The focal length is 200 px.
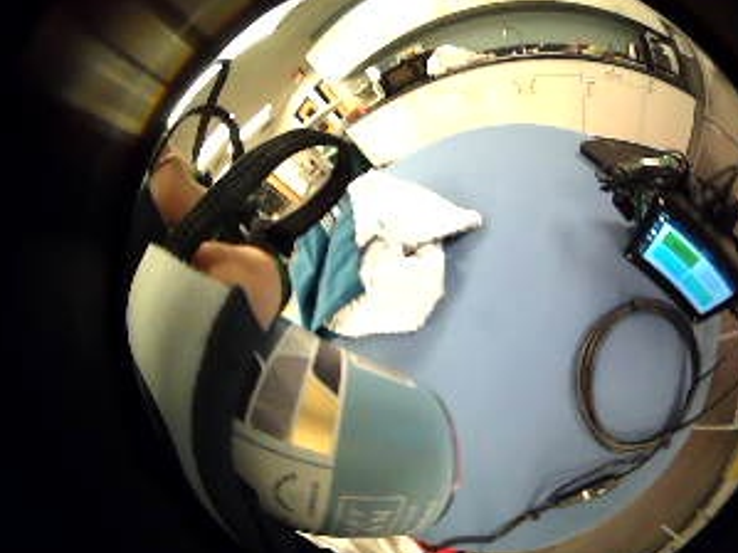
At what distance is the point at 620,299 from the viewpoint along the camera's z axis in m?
0.07

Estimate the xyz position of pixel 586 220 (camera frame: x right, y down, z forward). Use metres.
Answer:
(0.196, -0.056, 0.104)

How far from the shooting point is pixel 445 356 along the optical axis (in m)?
0.14

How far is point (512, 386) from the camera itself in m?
0.10

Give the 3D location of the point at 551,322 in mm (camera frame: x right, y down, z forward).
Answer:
(130, 36, 102)

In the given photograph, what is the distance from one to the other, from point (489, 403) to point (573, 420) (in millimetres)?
70

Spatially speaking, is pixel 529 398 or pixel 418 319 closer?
pixel 529 398

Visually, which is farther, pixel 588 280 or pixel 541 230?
pixel 541 230

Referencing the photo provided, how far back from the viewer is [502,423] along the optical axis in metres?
0.10

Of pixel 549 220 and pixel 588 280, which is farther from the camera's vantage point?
pixel 549 220

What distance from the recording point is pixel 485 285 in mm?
148

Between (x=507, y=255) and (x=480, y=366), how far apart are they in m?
0.10

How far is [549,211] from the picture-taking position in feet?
0.44

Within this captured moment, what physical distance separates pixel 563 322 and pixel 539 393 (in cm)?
5.9

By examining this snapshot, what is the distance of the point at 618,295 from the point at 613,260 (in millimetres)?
34

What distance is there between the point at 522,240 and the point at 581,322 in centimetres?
9.1

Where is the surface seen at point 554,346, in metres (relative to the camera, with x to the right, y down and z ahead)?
(0.127, 0.054, 0.095)

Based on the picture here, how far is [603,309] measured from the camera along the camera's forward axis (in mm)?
76

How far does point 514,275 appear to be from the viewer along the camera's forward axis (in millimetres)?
135

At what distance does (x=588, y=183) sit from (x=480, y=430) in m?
0.28

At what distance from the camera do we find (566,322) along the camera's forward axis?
0.310 ft
